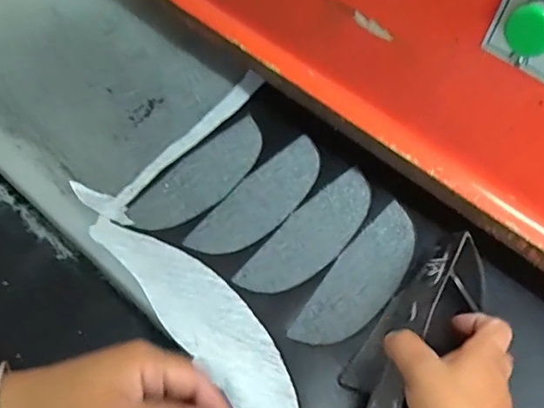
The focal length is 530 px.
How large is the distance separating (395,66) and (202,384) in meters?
0.775

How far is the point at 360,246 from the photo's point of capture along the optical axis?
20.24 inches

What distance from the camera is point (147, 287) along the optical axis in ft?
1.568

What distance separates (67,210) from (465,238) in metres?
0.371

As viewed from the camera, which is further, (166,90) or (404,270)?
(166,90)

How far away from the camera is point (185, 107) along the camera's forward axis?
1.962 ft

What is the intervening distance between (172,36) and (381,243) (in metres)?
0.343

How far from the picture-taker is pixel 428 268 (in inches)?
17.77

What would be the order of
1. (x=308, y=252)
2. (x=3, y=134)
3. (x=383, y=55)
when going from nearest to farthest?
1. (x=308, y=252)
2. (x=3, y=134)
3. (x=383, y=55)

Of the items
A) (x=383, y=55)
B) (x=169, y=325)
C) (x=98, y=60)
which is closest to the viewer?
(x=169, y=325)

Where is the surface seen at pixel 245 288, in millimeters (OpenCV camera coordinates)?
(-23, 78, 486)

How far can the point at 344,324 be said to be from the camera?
47.0 cm

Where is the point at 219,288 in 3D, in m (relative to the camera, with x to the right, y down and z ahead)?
(-0.047, 0.077, 0.482)

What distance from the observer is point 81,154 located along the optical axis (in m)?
0.547

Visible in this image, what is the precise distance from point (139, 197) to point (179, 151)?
68 millimetres

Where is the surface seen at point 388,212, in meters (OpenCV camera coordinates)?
(0.120, 0.009, 0.537)

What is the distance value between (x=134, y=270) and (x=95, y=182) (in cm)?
10.1

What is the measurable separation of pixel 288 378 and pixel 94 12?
0.484 metres

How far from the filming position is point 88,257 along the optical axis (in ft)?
1.670

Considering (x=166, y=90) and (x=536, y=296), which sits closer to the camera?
(x=536, y=296)

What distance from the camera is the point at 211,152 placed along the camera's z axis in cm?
56.8

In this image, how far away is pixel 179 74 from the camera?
62.6 centimetres

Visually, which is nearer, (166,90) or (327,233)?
(327,233)
